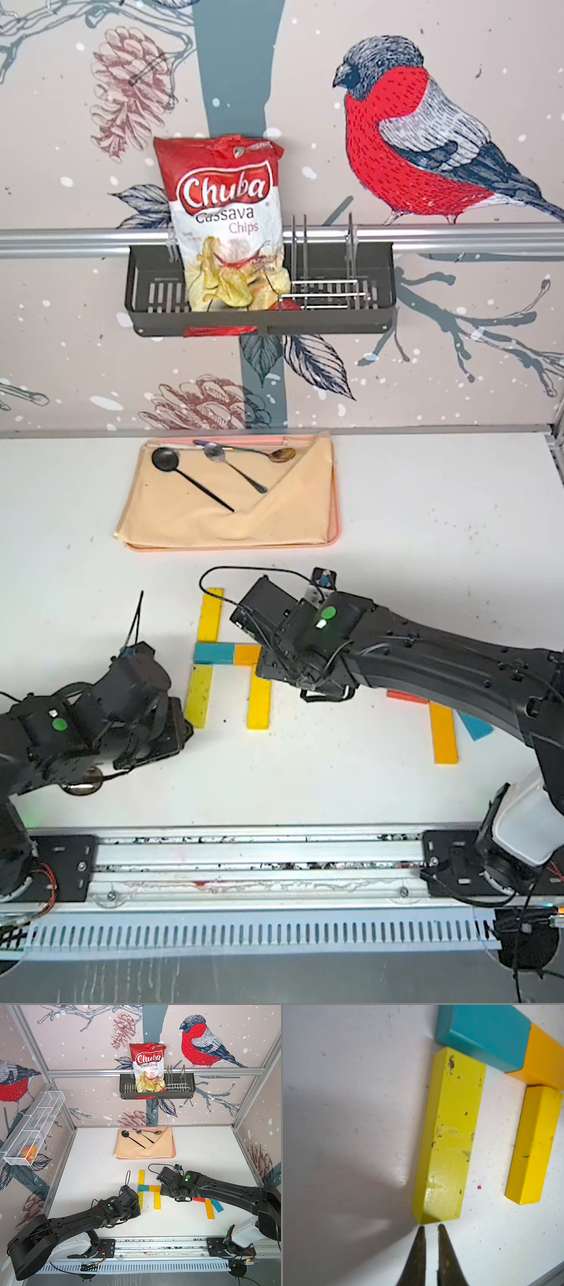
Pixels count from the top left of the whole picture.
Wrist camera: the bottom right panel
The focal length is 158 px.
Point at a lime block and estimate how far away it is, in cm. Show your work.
Pixel: (449, 1134)
Opposite edges: (435, 1222), (461, 1053)
Size in the image = sqrt((461 - 435)^2 + (1222 - 1053)^2) = 171 px
True size: about 8.7 cm
Depth = focal length * true size / size in the image = 158 * 8.7 / 171 = 8.0 cm
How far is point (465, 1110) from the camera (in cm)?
8.7
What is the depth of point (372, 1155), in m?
0.081
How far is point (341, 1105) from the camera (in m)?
0.071
